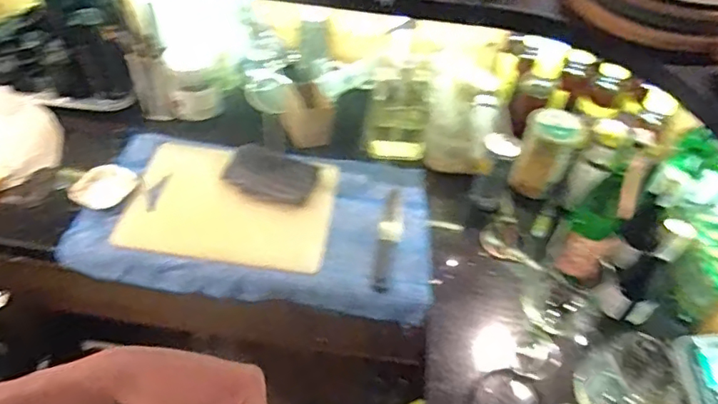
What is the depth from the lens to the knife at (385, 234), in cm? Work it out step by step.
Edges: (395, 188), (383, 292)
True size parallel to the image plane ≈ 18.4 cm
Apparent size = √((395 - 383)² + (292 - 188)²) = 105 px
Focal length ≈ 550 px
Depth = focal length · true size / apparent size = 550 · 18.4 / 105 = 96.4 cm
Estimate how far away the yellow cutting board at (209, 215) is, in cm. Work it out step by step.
Edges: (132, 196), (330, 226)
True size parallel to the image plane ≈ 35.4 cm
Apparent size = √((330 - 132)² + (226 - 196)²) = 200 px
Depth = focal length · true size / apparent size = 550 · 35.4 / 200 = 97.3 cm
